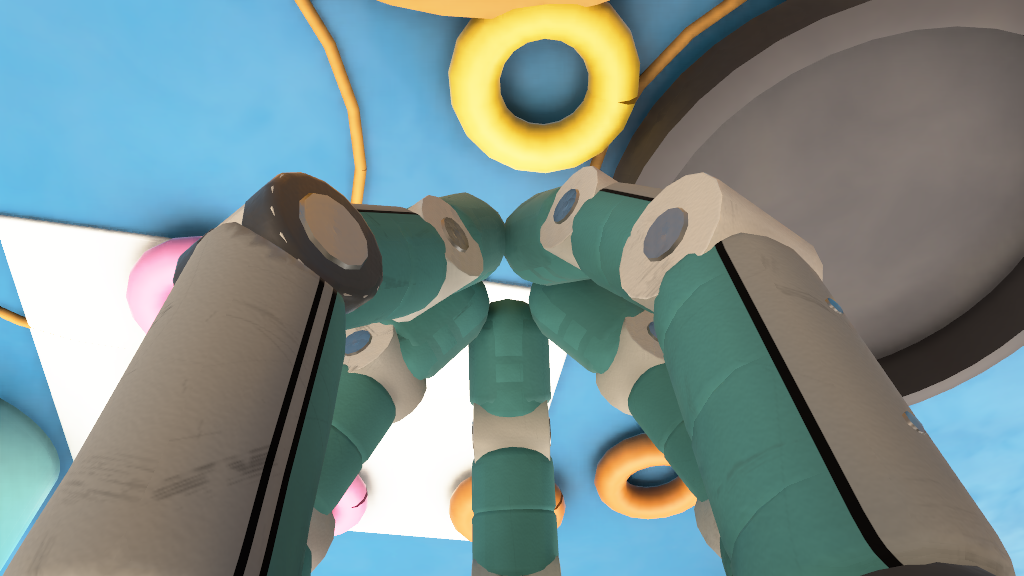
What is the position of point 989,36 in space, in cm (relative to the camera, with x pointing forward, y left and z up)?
(20.3, -14.7, 7.7)

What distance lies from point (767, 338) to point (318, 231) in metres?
0.05

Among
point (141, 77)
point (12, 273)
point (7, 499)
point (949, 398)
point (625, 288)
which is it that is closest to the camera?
point (625, 288)

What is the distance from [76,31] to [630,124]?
0.18m

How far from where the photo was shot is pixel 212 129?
8.70 inches

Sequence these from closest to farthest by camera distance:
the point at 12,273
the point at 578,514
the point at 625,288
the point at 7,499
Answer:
the point at 625,288 < the point at 12,273 < the point at 7,499 < the point at 578,514

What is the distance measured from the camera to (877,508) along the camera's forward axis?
0.147 feet

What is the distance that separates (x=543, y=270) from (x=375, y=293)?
0.161 ft

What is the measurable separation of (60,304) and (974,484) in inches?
17.60

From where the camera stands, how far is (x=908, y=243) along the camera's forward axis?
0.813ft

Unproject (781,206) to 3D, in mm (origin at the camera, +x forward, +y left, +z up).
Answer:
(236, -97, 29)

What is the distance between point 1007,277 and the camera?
0.26 metres

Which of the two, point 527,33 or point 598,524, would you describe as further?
point 598,524

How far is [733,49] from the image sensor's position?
195 mm

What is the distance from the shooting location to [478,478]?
5.44 inches

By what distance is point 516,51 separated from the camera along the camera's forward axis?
0.21m

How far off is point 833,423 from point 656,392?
7.2 cm

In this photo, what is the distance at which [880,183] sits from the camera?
0.23 m

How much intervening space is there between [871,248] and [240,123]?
23.1 centimetres

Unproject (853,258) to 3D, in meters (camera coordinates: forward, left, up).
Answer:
(0.251, -0.130, 0.011)

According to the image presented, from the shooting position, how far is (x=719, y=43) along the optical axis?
0.665 ft

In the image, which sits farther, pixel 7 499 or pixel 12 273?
pixel 7 499

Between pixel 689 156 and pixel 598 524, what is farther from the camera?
pixel 598 524
